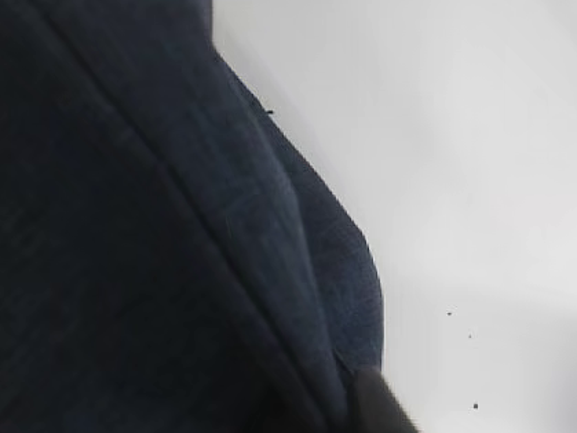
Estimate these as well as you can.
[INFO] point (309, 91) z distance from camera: 33.5 centimeters
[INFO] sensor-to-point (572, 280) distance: 36.8 centimeters
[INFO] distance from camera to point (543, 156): 36.8 centimeters
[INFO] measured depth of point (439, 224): 35.0 centimeters
